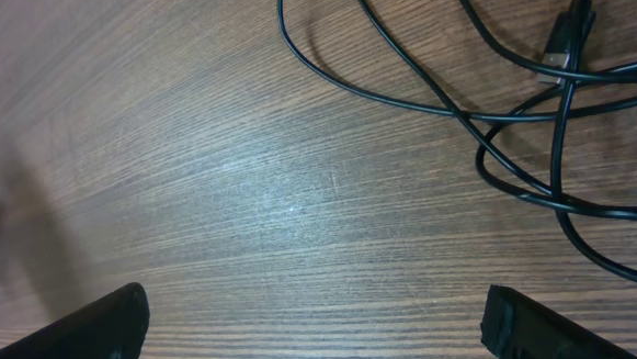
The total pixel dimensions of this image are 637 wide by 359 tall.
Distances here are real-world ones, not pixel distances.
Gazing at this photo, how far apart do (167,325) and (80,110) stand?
0.229m

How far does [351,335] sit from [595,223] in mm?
132

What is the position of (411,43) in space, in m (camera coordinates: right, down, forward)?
(0.049, -0.072, 0.186)

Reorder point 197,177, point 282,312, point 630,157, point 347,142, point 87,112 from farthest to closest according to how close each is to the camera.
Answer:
1. point 87,112
2. point 197,177
3. point 282,312
4. point 347,142
5. point 630,157

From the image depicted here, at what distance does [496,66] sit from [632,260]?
0.099m

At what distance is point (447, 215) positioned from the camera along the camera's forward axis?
0.581ft

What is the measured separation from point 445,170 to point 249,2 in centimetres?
17.5

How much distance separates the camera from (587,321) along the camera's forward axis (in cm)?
14.9

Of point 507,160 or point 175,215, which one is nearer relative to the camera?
point 507,160

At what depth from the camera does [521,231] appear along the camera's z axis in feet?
0.528

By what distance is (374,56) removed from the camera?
7.74 inches

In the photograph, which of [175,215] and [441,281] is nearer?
[441,281]

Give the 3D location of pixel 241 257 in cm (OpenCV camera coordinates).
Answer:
(-5.2, 5.3, 24.4)

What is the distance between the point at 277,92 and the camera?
0.230m

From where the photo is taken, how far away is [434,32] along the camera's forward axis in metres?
0.181

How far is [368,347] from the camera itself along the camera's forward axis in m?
0.198

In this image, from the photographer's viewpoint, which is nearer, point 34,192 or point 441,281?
point 441,281

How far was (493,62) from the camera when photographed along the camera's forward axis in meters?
0.167

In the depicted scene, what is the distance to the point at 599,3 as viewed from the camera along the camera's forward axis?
0.147m

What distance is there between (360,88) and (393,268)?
0.332 ft

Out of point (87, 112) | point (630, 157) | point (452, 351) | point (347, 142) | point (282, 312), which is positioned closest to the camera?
point (630, 157)

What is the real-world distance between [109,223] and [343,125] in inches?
9.69

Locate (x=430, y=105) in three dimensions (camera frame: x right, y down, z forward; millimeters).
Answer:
(57, -38, 180)
